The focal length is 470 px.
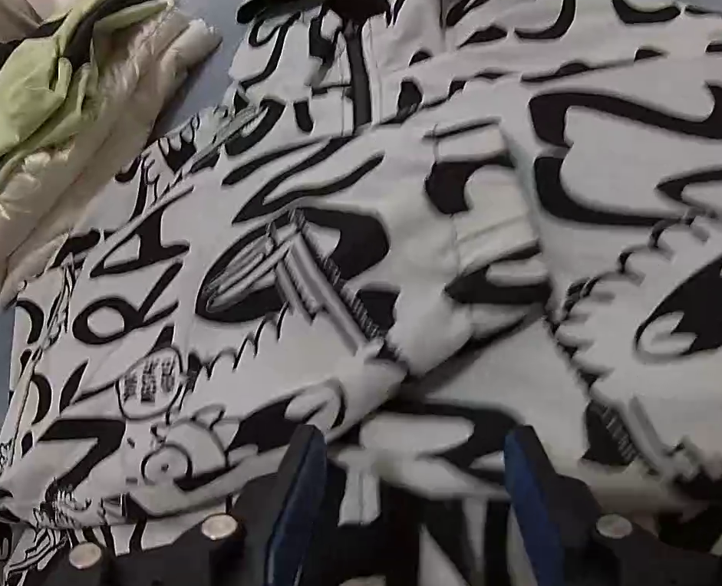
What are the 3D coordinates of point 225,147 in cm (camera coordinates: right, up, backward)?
(-10.0, 10.5, -32.0)

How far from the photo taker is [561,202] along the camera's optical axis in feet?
0.584

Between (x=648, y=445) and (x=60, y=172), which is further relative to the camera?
(x=60, y=172)

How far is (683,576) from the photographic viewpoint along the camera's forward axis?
0.052 metres

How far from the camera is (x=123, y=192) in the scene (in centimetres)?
35.8

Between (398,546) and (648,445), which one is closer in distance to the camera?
(648,445)

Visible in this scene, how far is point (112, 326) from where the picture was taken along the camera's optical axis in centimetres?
28.3

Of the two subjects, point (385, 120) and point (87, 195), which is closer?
point (385, 120)

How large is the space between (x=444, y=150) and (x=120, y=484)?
0.221m

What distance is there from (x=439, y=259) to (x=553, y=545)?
124 millimetres

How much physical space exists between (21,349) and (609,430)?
42.4cm

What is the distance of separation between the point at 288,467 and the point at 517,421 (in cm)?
8.0

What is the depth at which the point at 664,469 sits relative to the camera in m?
0.112

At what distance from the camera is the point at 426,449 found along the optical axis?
148 mm

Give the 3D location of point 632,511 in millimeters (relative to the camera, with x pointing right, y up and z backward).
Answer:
(83, -68, -116)

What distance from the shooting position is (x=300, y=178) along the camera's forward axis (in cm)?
23.9

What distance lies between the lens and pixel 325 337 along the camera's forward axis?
180 millimetres

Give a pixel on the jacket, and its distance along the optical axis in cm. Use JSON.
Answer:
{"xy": [489, 215], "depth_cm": 17.9}
